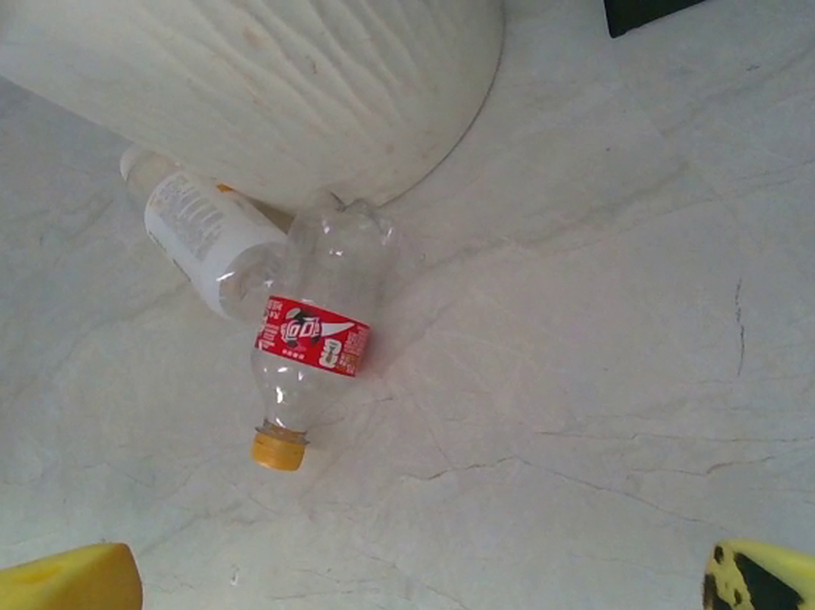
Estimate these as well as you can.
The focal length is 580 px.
<question>If this image were rotated 180 degrees, which side of the gripper would the red-label bottle @ x=308, y=368 be on, right or left?
a) left b) right</question>
<answer>b)</answer>
<question>To push the white-label bottle @ x=203, y=235 toward the gripper, which side of it should your hand go on, left or right, as seen from the camera?
a) right b) left</question>
<answer>b)</answer>
<question>Pushed sideways the long way to the frame's border, which border does the white-label bottle @ x=203, y=235 hit, left or right?
a) right b) left</question>
<answer>a)</answer>
